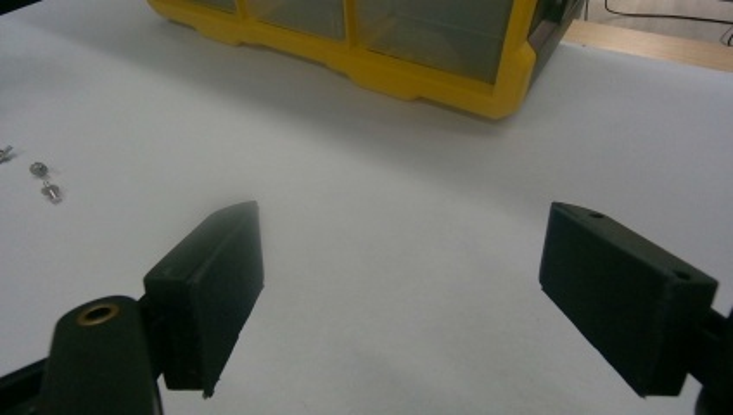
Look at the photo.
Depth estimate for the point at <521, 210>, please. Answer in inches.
It's roughly 8.6 in from the lens.

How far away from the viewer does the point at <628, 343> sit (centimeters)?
It's about 7.3 cm away.

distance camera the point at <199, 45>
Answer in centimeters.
Looks like 36.9 cm.

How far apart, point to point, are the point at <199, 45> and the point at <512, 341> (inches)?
They're about 14.8 in apart.

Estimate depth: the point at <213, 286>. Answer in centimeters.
Close to 7.2 cm.

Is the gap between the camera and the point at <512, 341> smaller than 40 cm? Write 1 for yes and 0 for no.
1

